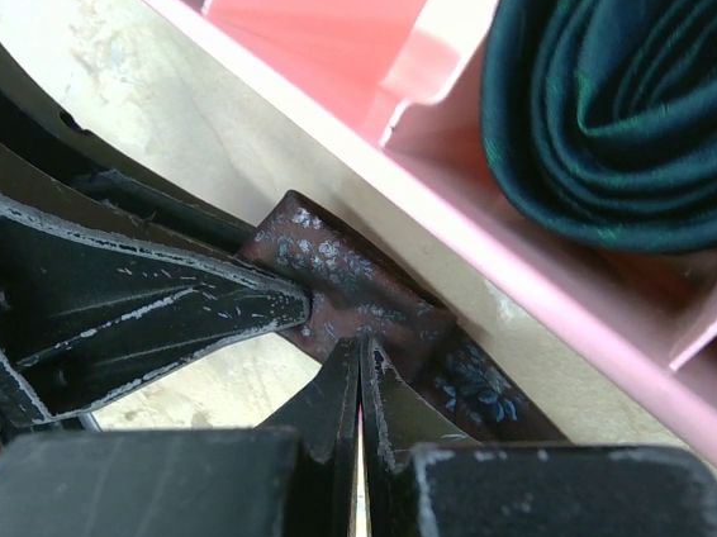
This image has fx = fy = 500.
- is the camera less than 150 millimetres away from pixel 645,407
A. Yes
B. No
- A
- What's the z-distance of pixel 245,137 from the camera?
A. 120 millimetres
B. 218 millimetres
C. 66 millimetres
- B
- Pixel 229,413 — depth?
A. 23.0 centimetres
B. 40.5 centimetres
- A
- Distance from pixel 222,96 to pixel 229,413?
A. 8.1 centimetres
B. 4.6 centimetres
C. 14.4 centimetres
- C
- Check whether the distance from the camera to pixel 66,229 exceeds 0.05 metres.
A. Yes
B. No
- A
